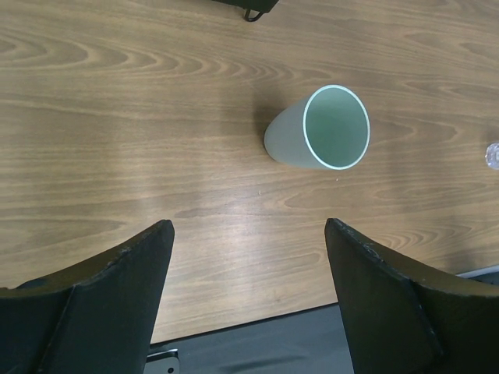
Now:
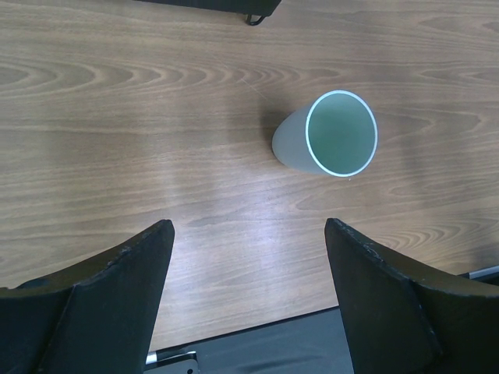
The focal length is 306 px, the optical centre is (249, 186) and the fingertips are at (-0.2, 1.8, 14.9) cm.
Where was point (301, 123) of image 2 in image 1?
[298, 115]
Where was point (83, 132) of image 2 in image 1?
[71, 111]
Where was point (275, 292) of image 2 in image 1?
[261, 289]
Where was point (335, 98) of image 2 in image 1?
[331, 93]
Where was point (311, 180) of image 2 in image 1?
[300, 177]
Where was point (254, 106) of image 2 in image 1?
[248, 100]
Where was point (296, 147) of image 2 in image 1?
[291, 139]
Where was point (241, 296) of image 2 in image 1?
[227, 292]
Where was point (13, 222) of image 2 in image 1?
out of view
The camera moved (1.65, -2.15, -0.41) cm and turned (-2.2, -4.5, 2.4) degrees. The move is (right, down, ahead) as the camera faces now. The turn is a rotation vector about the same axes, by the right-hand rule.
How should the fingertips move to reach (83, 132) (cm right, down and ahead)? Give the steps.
In image 1: (71, 111)
Lens distortion: small
Without the rotation = (71, 111) rotated by (2.2, 4.5, -2.4) degrees = (97, 109)
Shift in y = 109 - 132 = -23 px
Pixels from centre = 109 - 186 = -77 px
Depth = (focal length · move down - pixels from centre · move ahead) / shift = (306 · (-2.15) - (-77) · (-0.41)) / (-23) = (-657.9 - 31.57) / (-23) = -689.47 / (-23) = 30.0 cm
Right of the camera = (x - centre x) · depth / focal length = (83 - 249) · 30.0 / 306 = -16.3 cm
Down from the camera = (y - centre y) · depth / focal length = (132 - 186) · 30.0 / 306 = -5.3 cm
From the fingertips = (right, down, depth) - fingertips = (-16.3, -5.3, 30.0) - (-0.2, 1.8, 14.9) = (-16.1, -7.1, 15.1) cm
Is that point where the fingertips would close? no
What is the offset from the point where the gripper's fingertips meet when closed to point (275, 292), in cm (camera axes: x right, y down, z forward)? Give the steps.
In image 1: (261, 289)
Lens distortion: small
Without the rotation = (261, 289) rotated by (2.2, 4.5, -2.4) degrees = (289, 276)
Shift in y = 276 - 292 = -16 px
Pixels from centre = 276 - 186 = 90 px
Depth = (focal length · move down - pixels from centre · move ahead) / shift = (306 · (-2.15) - 90 · (-0.41)) / (-16) = (-657.9 - (-36.9)) / (-16) = -621 / (-16) = 38.8 cm
Right of the camera ≈ 3.4 cm
Down from the camera ≈ 13.6 cm
From the fingertips = (right, down, depth) - fingertips = (3.4, 13.6, 38.8) - (-0.2, 1.8, 14.9) = (3.6, 11.8, 23.9) cm
Is that point where the fingertips would close? no
